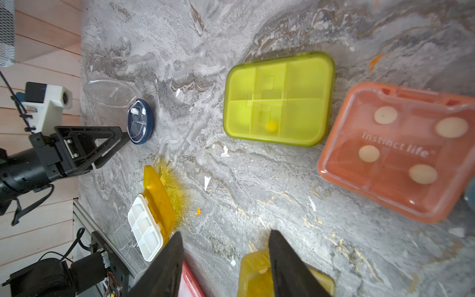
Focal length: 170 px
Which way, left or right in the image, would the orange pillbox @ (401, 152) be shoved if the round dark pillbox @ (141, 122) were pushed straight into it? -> right
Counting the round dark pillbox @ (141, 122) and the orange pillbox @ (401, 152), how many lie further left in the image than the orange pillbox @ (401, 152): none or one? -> one
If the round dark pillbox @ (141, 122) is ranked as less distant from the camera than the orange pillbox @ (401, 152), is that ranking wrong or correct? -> wrong
